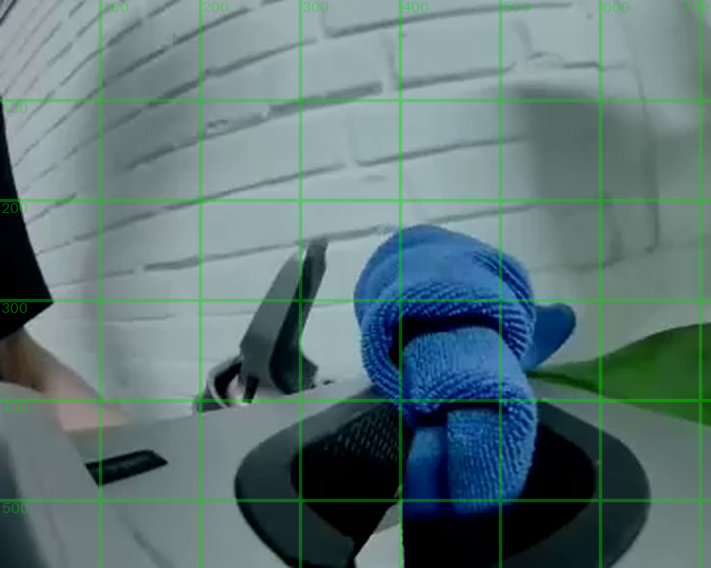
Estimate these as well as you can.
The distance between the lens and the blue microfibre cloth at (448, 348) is 2.8 inches.
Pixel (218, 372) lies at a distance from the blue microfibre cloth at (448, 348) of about 6.8 inches.
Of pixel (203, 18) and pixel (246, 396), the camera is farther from pixel (203, 18).
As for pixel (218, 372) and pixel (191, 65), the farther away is pixel (191, 65).
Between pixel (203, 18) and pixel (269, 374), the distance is 15.3 inches.
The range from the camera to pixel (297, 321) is 7.4 inches.
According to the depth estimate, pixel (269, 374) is 7.4 inches from the camera.
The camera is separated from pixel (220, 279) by 14.6 inches.
